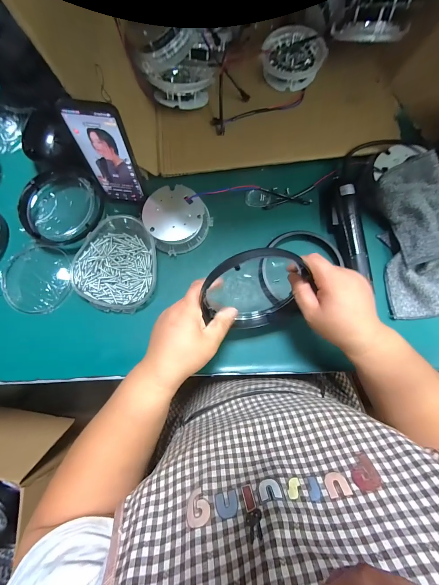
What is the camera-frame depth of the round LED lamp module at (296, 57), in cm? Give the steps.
Edges: (261, 55), (327, 55)
True size across the view ≈ 12.2 cm
Size in pixels = 327 − 261 = 66 px
Focal length ≈ 250 px
Depth = focal length × true size / size in pixels = 250 × 12.2 / 66 = 46.2 cm
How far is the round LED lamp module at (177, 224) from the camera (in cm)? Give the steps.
Edges: (159, 188), (194, 249)
True size across the view ≈ 11.9 cm
Size in pixels = √((194 − 159)² + (249 − 188)²) = 70 px
Depth = focal length × true size / size in pixels = 250 × 11.9 / 70 = 42.5 cm
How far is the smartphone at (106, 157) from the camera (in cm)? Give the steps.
Edges: (82, 100), (139, 202)
True size across the view ≈ 17.6 cm
Size in pixels = √((139 − 82)² + (202 − 100)²) = 117 px
Depth = focal length × true size / size in pixels = 250 × 17.6 / 117 = 37.6 cm
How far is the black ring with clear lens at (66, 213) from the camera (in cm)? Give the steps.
Edges: (17, 209), (104, 209)
True size across the view ≈ 14.8 cm
Size in pixels = 104 − 17 = 87 px
Depth = focal length × true size / size in pixels = 250 × 14.8 / 87 = 42.5 cm
